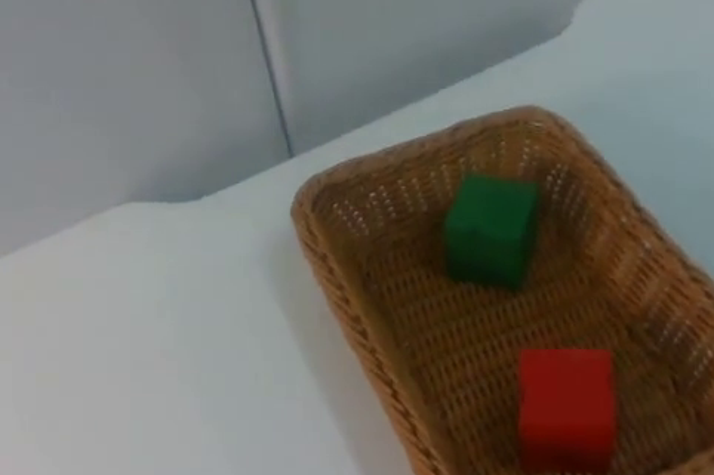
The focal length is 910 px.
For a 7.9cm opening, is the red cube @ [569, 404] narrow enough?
Yes.
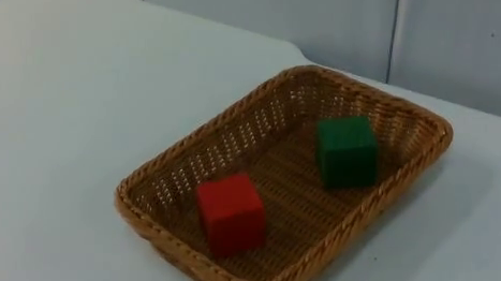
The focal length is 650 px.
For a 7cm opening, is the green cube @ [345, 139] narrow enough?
Yes.
